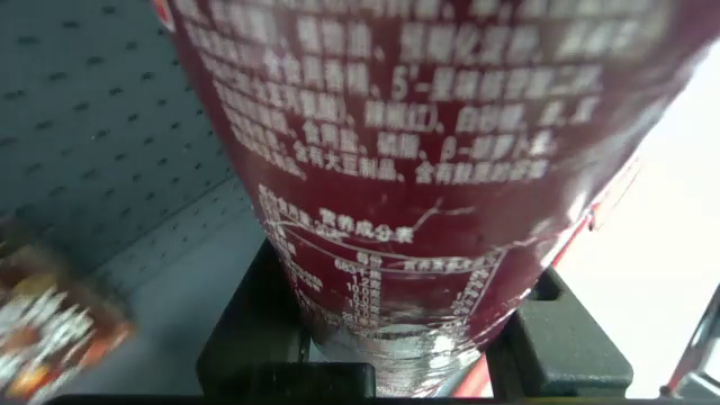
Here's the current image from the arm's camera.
[request] whats closer to the camera pixel (30, 264) or pixel (169, 144)
Tell me briefly.
[reply] Pixel (30, 264), I think.
[request] Give the depth of pixel (119, 325) relative to the camera. [mm] Tell me briefly.
[reply] 334 mm from the camera.
[request] Not the pixel distance, the real one: how far is pixel (169, 144) from pixel (30, 264)? [mm] Tell me briefly.
[reply] 132 mm or so.
[request] Could you estimate how far pixel (194, 291) is from the camera? [mm] Tell me briefly.
[reply] It's 372 mm away.
[request] dist pixel (119, 325) to pixel (194, 291)? [mm] Tell me briefly.
[reply] They're about 67 mm apart.
[request] What's the z-distance of pixel (182, 156) from the camera? [mm] Tell me briefly.
[reply] It's roughly 342 mm from the lens.
[request] If you stretched a string from pixel (80, 289) straight to pixel (43, 90), how long would it be? [mm] Tell me briefly.
[reply] The distance is about 146 mm.
